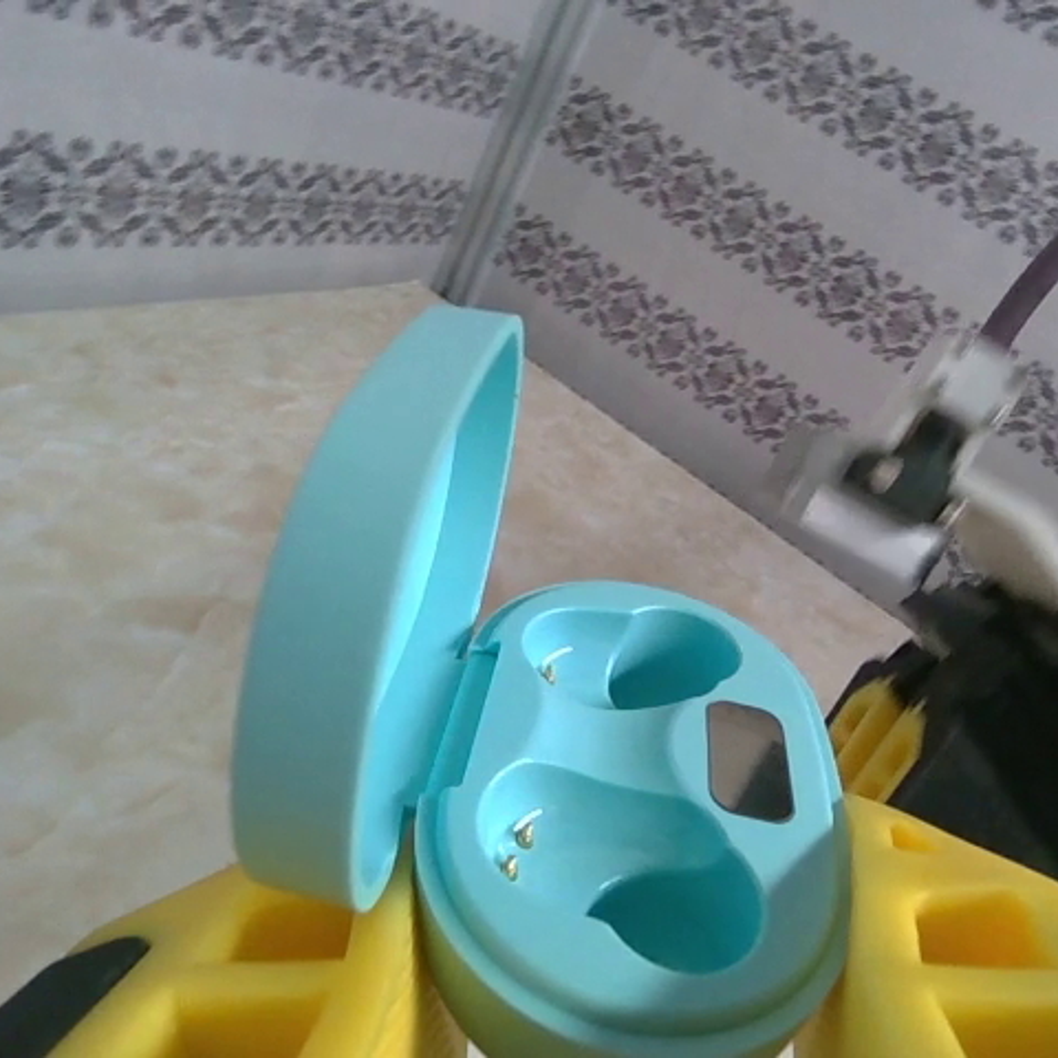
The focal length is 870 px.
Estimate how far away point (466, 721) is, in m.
0.084
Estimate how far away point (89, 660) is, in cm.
36.0
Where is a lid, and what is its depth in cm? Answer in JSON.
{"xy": [378, 596], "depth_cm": 5.6}
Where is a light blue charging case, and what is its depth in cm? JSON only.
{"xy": [640, 825], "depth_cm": 7.8}
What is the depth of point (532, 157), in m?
0.864
